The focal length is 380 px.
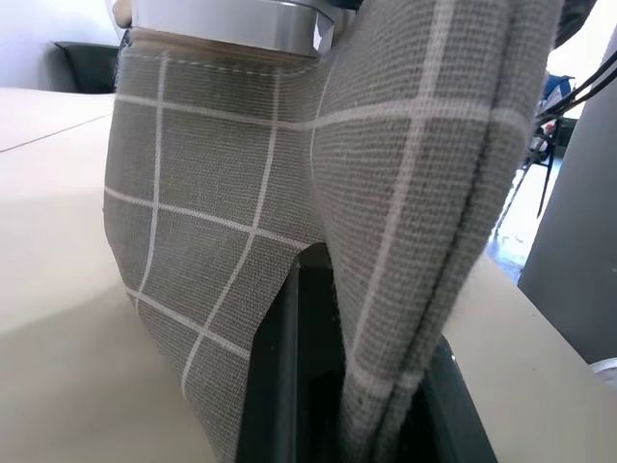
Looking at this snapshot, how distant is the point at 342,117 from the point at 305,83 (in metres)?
0.036

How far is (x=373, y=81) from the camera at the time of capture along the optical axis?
62 millimetres

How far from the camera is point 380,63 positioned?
0.062 m

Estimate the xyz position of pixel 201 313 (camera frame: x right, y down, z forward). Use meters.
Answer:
(-0.029, 0.022, 0.103)

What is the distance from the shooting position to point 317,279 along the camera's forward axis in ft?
0.226

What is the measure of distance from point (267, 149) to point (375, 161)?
56 mm

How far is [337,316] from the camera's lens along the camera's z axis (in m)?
0.064

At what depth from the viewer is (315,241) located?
9.4 centimetres

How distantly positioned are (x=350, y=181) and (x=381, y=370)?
3.0 centimetres

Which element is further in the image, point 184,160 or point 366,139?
point 184,160

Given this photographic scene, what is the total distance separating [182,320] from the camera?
0.106 meters

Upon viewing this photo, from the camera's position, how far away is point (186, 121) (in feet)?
0.361

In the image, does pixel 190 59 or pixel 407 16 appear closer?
pixel 407 16

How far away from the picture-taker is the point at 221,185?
0.111 meters

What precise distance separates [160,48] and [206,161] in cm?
3.3

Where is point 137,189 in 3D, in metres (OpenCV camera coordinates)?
(-0.053, -0.014, 0.117)

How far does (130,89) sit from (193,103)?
0.069 feet

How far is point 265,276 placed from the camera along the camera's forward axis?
0.099 metres

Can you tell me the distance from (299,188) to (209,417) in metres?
0.061

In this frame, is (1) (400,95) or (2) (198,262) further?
(2) (198,262)

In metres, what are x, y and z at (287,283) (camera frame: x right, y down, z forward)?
(-0.004, 0.010, 0.073)
